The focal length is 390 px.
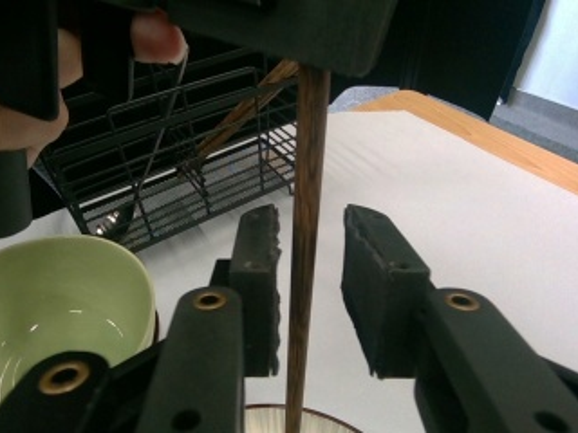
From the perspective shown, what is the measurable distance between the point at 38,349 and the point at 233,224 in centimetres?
18.7

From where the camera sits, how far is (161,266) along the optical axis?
341mm

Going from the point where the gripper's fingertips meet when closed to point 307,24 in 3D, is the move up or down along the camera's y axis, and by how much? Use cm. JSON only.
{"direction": "up", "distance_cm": 4.0}

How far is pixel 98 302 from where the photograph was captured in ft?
0.825

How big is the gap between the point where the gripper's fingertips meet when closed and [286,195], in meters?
0.292

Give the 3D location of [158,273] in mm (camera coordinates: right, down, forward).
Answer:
(-113, 49, 336)

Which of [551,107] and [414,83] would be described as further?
[551,107]

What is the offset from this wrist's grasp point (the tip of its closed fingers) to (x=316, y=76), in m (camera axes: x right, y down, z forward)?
(0.000, -0.033, -0.036)

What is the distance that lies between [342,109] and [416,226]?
1.387 meters

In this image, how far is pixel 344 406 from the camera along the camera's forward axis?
0.247 meters

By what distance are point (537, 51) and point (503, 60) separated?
1.717 ft

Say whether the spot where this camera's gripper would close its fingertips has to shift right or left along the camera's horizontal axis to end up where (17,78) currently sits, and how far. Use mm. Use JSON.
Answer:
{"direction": "left", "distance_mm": 69}

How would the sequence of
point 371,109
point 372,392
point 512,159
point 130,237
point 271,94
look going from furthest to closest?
point 371,109
point 512,159
point 130,237
point 271,94
point 372,392

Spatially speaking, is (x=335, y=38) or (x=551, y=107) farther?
(x=551, y=107)

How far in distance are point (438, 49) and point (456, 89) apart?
0.153 metres

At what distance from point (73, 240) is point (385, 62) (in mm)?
1480

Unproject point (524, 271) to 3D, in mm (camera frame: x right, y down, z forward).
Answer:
(187, 44, 317)

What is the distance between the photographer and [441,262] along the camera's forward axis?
0.328m

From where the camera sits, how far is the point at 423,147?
45.4 centimetres

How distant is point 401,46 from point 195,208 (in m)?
1.323

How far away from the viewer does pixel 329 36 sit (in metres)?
0.069

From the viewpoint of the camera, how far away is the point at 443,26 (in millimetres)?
1325

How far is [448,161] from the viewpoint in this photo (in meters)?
0.431

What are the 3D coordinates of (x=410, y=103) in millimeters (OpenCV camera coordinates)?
(175, -163, 570)

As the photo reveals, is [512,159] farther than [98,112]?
Yes

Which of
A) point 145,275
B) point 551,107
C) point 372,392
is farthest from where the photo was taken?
point 551,107

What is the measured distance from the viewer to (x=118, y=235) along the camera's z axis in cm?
32.9
